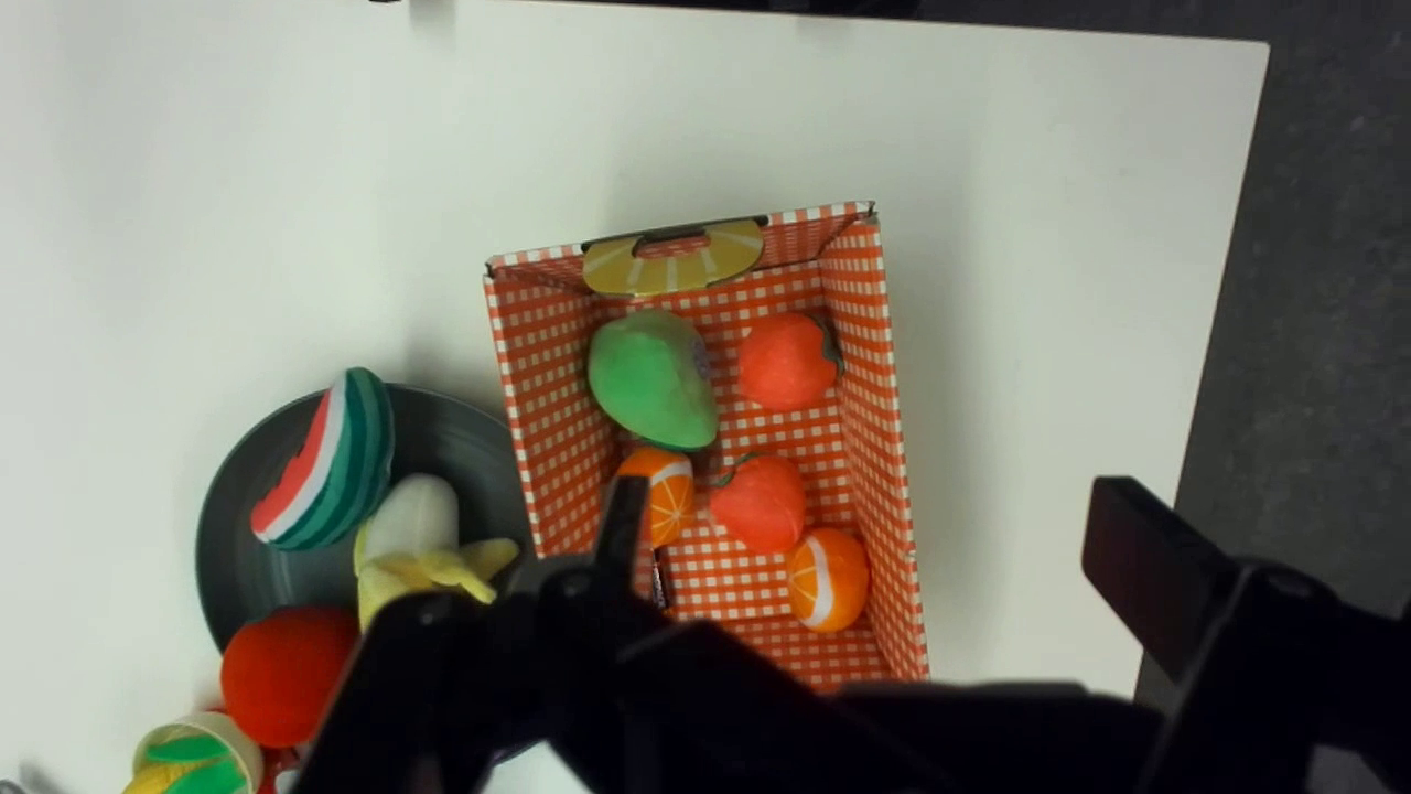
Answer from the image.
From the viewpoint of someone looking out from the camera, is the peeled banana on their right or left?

left

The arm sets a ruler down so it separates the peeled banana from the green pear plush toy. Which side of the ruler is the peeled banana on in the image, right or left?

left

